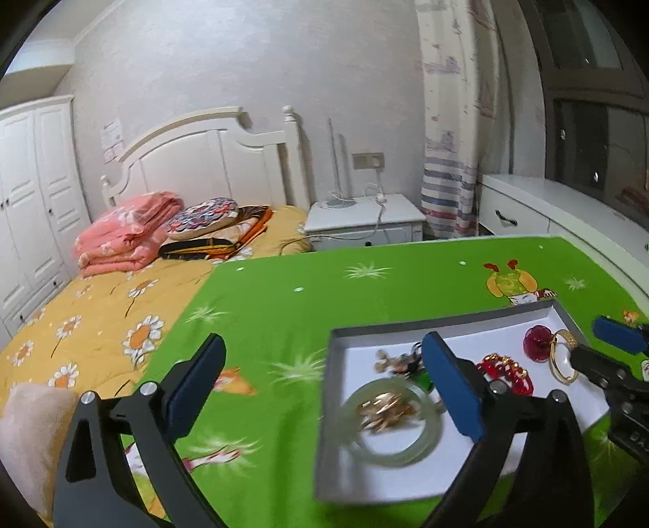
I need to know which is nearer the camera, the spot at pixel (494, 295) or the spot at pixel (448, 383).
=> spot at pixel (448, 383)
What's the camera depth reading for the spot at pixel (349, 107) in inches? Leave out the unit.
=> 43.9
Estimate the camera's range to the spot at pixel (277, 57). Measure in inches. Leave out the unit.
=> 38.5
From the camera, how far is the spot at pixel (128, 131) in inches? Leave out the unit.
=> 45.3
